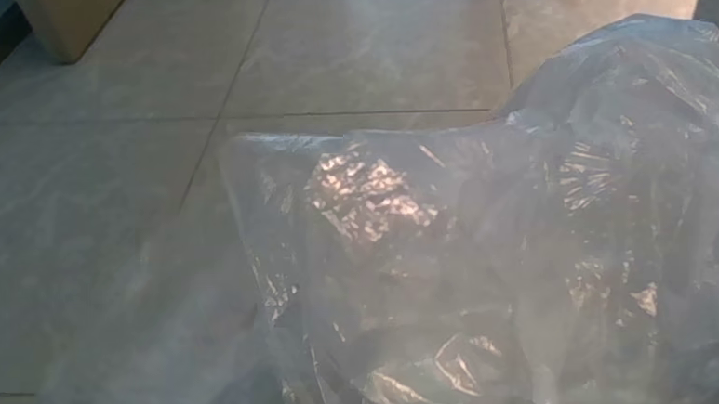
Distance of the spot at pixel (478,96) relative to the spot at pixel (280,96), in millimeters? About 420 millimeters apart.
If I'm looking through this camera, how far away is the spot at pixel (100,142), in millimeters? 1279 millimeters or so.
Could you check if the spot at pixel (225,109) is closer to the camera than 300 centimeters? Yes.
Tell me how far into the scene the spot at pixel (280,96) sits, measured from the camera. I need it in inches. Estimated at 51.8 inches.
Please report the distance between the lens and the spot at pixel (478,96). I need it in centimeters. I'd say 123.1 centimeters.
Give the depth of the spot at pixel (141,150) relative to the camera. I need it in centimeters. It's 124.3 centimeters away.
